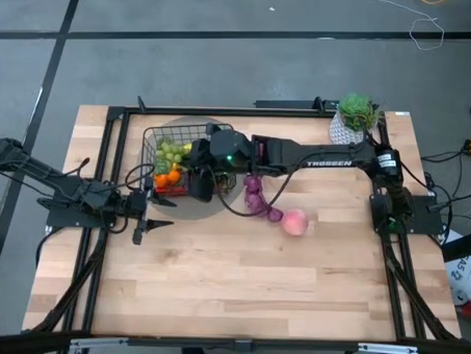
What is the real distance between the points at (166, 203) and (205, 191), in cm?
21.4
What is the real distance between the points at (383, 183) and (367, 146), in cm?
10.0
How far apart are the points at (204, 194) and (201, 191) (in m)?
0.013
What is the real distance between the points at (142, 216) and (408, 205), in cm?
70.8
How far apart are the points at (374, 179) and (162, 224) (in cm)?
54.1
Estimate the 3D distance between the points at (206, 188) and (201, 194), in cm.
2.2
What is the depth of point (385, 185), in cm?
72.5
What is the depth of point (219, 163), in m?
0.732
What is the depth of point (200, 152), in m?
0.704
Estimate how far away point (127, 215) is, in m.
0.857
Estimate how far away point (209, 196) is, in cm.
76.4
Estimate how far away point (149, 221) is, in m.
0.865
